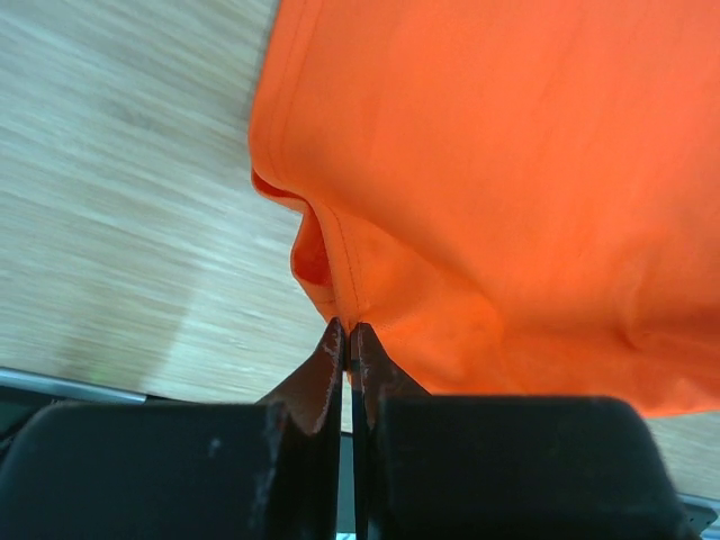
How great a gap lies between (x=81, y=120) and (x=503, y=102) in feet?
0.647

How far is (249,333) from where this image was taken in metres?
0.258

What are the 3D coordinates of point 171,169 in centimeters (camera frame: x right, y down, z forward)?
(-8.8, -4.8, 20.4)

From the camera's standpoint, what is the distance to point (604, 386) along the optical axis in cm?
30.7

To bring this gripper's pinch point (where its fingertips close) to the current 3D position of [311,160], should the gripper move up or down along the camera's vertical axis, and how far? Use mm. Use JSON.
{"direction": "up", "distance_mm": 73}

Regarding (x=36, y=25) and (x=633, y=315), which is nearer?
(x=36, y=25)

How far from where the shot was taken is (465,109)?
223 mm

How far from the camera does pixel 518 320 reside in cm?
29.7

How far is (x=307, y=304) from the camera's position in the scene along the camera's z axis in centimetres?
25.8

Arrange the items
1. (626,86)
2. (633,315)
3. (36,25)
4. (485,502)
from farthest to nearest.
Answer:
(633,315)
(626,86)
(36,25)
(485,502)

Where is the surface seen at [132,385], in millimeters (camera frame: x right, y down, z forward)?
(-134, 66, 257)

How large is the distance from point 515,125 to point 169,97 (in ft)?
0.560

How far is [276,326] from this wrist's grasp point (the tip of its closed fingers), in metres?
0.121

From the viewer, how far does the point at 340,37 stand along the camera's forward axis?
0.635ft

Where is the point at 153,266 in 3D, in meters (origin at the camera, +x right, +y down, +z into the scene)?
(-0.106, -0.003, 0.224)

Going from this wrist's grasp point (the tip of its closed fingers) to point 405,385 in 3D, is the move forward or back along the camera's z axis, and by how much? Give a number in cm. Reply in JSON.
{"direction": "back", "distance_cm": 6.1}

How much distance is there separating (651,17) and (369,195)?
0.167 m

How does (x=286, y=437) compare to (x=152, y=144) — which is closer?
(x=286, y=437)

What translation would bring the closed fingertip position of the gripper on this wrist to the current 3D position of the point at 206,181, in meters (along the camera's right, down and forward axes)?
(-0.070, -0.062, 0.061)

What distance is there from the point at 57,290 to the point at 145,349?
54 mm

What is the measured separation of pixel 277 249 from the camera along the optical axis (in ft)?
0.775

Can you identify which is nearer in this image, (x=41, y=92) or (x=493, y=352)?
(x=41, y=92)

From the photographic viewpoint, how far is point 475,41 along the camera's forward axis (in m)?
0.207

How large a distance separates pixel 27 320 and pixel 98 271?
0.046 meters

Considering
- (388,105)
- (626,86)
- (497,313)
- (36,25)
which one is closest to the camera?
(36,25)

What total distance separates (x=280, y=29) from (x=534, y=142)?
0.471ft

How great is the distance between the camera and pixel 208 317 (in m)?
0.246
